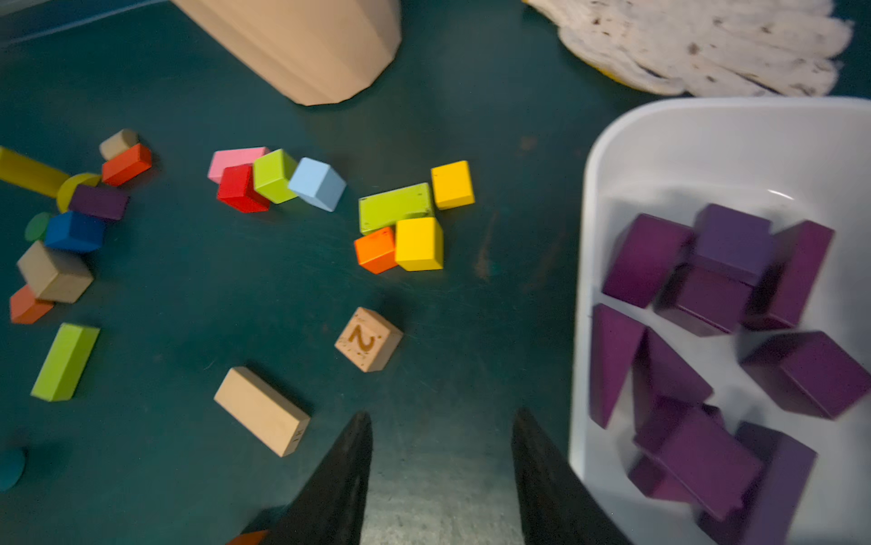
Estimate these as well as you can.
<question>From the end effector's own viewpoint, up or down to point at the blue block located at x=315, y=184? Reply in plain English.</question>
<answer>Judging by the wrist camera, the tool tip reaches alignment with the blue block located at x=315, y=184 by moving up.</answer>
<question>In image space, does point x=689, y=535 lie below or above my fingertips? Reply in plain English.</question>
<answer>Point x=689, y=535 appears below the fingertips in the picture.</answer>
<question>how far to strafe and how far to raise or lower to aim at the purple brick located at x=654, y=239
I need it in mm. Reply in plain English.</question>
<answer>In the plane at right angles to the fingers, the tool must move to align with the purple brick located at x=654, y=239 by 127 millimetres right and 16 millimetres up.</answer>
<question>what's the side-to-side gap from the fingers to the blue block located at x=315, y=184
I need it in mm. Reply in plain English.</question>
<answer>Measured sideways from the fingers, the position of the blue block located at x=315, y=184 is 103 millimetres left.</answer>
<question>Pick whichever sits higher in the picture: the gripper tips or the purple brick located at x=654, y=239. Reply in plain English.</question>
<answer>In the picture, the purple brick located at x=654, y=239 appears higher than the gripper tips.</answer>
